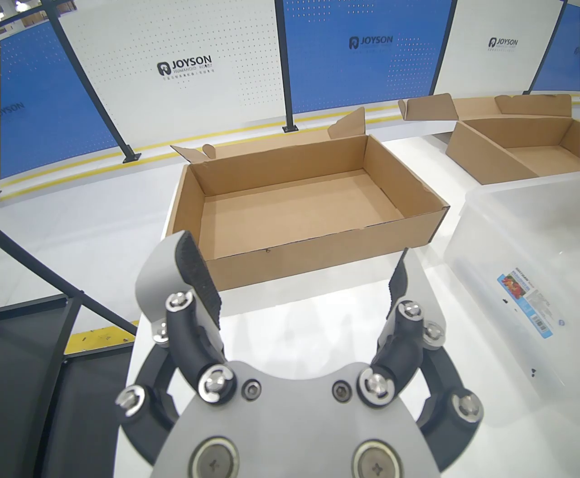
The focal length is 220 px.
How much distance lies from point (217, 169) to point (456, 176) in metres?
0.43

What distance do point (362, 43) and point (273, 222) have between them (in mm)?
1859

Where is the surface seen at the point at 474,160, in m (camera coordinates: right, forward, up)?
(0.343, 0.368, 0.144)

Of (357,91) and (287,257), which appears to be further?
(357,91)

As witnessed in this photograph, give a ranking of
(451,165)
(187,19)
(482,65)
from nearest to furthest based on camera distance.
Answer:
(451,165) < (187,19) < (482,65)

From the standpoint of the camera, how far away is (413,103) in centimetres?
51.3

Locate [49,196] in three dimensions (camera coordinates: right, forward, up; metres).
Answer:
(-1.759, 1.513, 0.339)

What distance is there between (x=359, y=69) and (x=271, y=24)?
72.5 cm

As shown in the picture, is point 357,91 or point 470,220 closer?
point 470,220

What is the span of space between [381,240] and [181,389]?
0.27 m

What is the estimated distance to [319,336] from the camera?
0.23 meters

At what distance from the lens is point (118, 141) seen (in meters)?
1.55

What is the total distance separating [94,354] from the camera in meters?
0.74

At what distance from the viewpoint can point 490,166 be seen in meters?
0.34

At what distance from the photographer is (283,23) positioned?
1287 millimetres

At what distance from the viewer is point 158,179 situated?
5.011 feet

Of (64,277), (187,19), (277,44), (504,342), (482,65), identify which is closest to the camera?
(504,342)

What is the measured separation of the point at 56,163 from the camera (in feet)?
5.14

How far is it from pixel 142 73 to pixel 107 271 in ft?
3.98

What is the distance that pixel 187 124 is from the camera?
157.9 centimetres

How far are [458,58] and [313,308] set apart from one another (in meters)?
2.56

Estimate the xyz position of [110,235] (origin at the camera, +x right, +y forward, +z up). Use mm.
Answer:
(-966, 1180, 32)

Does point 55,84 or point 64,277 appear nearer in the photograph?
point 64,277
